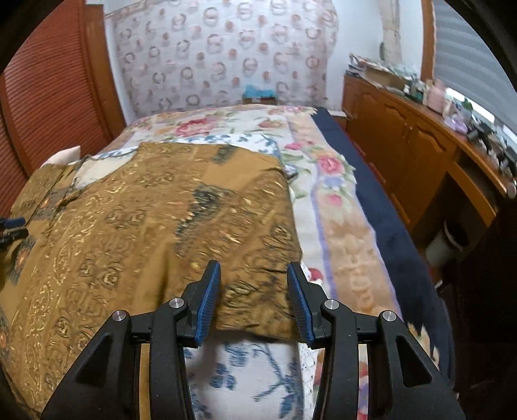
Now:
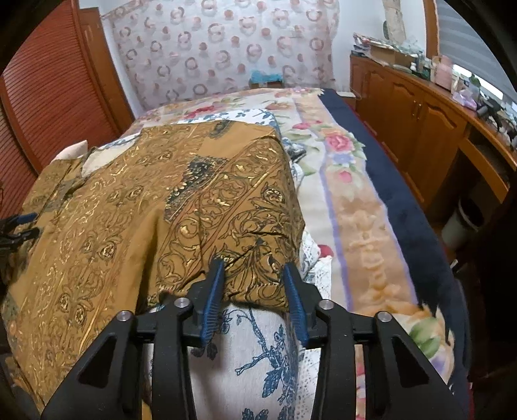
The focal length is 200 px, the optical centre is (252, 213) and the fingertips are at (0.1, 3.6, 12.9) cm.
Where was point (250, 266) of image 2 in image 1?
[267, 302]
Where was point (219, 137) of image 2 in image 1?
[223, 164]
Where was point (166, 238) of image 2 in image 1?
[177, 273]
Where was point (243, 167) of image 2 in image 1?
[251, 202]
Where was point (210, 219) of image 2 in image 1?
[221, 252]
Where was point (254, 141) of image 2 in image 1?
[260, 173]
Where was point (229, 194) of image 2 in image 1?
[239, 230]
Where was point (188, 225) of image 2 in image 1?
[199, 260]
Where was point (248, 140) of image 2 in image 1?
[254, 171]
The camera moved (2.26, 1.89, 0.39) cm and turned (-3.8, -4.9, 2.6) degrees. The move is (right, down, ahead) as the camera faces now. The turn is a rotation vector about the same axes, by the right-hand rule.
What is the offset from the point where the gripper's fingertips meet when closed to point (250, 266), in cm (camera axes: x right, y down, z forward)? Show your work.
In image 1: (267, 302)
Lens distortion: small
With the camera's turn undone = (267, 302) rotated by (3.8, 4.9, -2.6) degrees = (287, 286)
Parallax in x = 287 − 250 = 37 px
Pixels from centre = 287 − 252 = 35 px
Depth = (focal length × move right − pixels from centre × move ahead) ÷ parallax = (200 × 2.26 − 35 × 0.39) ÷ 37 = (452 − 13.65) ÷ 37 = 438.35 ÷ 37 = 11.8 cm
Right of the camera = (x − centre x) × depth ÷ focal length = (250 − 252) × 11.8 ÷ 200 = -0.1 cm
Down from the camera = (y − centre y) × depth ÷ focal length = (266 − 213) × 11.8 ÷ 200 = 3.1 cm
From the fingertips = (right, down, depth) − fingertips = (-0.1, 3.1, 11.8) − (0.1, 3.6, 12.9) = (-0.2, -0.5, -1.1) cm
Would closing now pinch that exact spot? yes
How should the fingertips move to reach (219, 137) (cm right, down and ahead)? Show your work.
In image 1: (223, 164)
Lens distortion: too large to triangulate
Estimated depth ≈ 23.4 cm
Right of the camera ≈ -4.1 cm
Down from the camera ≈ -9.5 cm
From the fingertips = (right, down, depth) − fingertips = (-4.1, -9.5, 23.4) − (0.1, 3.6, 12.9) = (-4.2, -13.1, 10.5) cm
Would closing now pinch that exact spot? no
